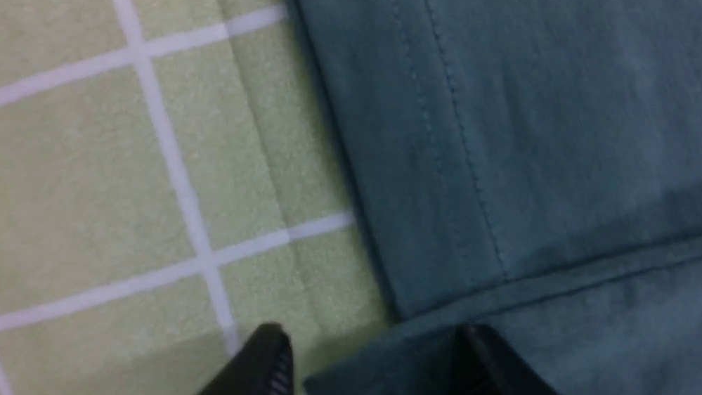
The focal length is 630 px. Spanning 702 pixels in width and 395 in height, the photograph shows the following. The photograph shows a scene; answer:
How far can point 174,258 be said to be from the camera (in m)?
0.122

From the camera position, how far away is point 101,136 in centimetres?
12.0

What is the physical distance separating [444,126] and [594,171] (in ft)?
0.087

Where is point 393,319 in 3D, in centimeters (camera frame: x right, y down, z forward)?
(0.8, 2.3, 12.0)

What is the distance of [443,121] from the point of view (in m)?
0.109

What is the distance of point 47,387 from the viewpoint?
0.418 ft

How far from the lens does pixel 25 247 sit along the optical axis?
0.406 feet

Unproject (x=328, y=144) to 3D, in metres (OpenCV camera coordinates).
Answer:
(-0.004, -0.010, 0.118)

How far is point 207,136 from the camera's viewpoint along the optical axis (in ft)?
0.391

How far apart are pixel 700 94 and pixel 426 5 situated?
0.157ft

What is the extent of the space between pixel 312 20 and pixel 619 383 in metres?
0.083

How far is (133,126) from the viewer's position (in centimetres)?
11.9

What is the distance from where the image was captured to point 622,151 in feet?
0.350

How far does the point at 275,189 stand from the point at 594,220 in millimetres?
57

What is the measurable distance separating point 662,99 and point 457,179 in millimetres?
36

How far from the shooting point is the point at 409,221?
0.364ft

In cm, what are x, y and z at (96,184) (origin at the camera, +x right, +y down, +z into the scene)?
(-4.8, -0.2, 12.1)

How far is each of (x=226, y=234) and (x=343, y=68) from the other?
39mm
